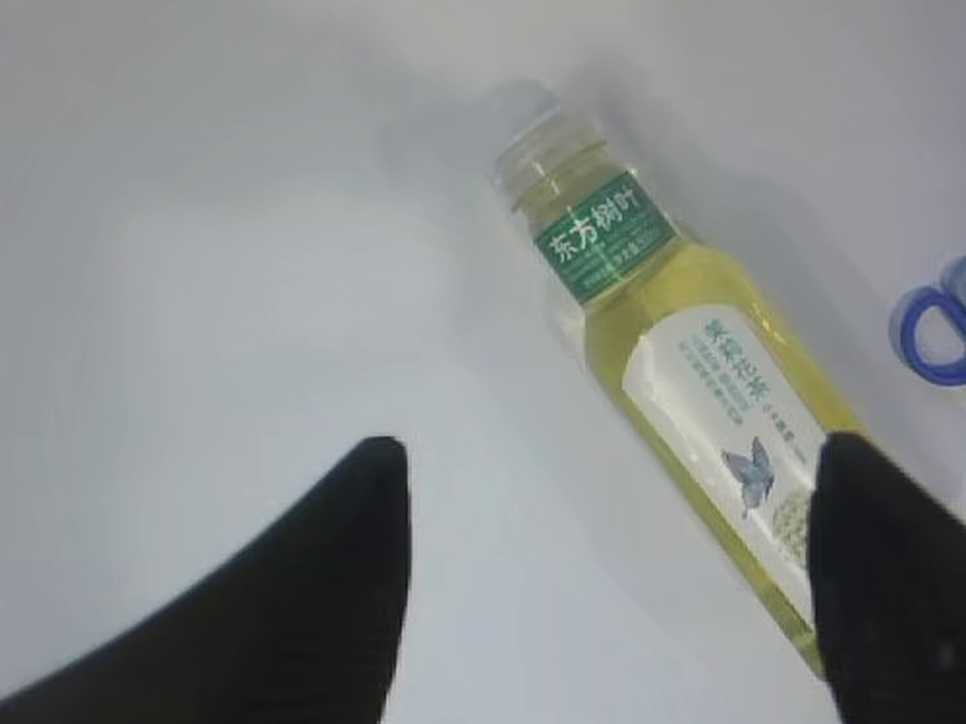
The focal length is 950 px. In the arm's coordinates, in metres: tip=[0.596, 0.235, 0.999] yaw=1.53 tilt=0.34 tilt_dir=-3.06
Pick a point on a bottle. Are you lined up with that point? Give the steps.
Bottle: at (679, 367)
Going straight down, the gripper lands at: (626, 338)
Error right in the image ~ 0.015 m
Error up in the image ~ -0.008 m
Image right, in the arm's axes = (cos(yaw), sin(yaw)) = (cos(1.53), sin(1.53)) = (0.041, 0.999)
Image up, in the arm's axes = (-sin(yaw), cos(yaw)) = (-0.999, 0.041)
Move = error right * image right + error up * image up = 0.015 * (0.041, 0.999) + (-0.008) * (-0.999, 0.041) = (0.009, 0.015) m
New position = tip + move = (0.596, 0.235) + (0.009, 0.015) = (0.605, 0.250) m
Length of the move = sqrt(0.009**2 + 0.015**2) = 0.017 m
Lined up (within 0.02 m)? 0.017 < 0.02, so yes
